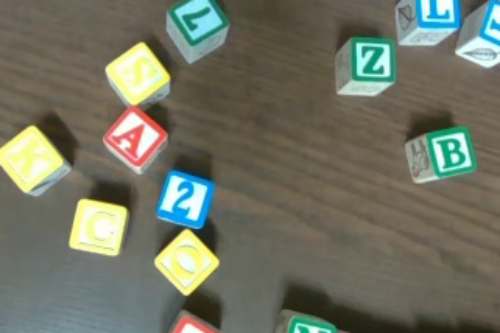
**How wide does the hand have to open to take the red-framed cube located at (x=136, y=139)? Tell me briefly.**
Best guess: 32 millimeters.

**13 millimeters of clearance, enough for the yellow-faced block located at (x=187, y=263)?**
no

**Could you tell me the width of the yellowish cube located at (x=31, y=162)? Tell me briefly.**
About 30 millimeters.

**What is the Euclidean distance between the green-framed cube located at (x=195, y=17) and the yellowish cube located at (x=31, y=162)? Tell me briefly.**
roughly 135 millimeters

